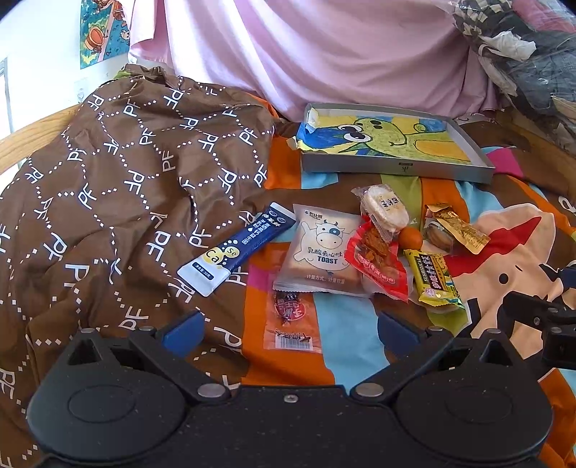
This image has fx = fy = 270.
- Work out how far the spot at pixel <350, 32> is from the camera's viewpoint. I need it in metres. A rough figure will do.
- 0.48m
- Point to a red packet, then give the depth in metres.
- <378, 266>, 0.29m
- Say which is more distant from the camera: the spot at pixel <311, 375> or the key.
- I don't see the key anywhere in the frame.
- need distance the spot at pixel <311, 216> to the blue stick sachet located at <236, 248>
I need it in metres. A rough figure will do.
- 0.11m
